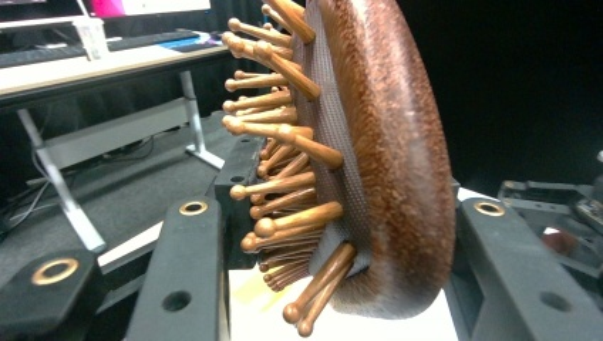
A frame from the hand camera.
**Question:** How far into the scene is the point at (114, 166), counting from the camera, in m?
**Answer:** 1.873

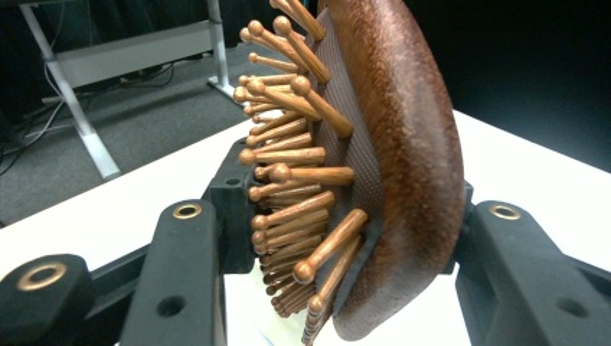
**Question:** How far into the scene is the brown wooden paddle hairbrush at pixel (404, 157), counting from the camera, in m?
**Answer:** 0.059

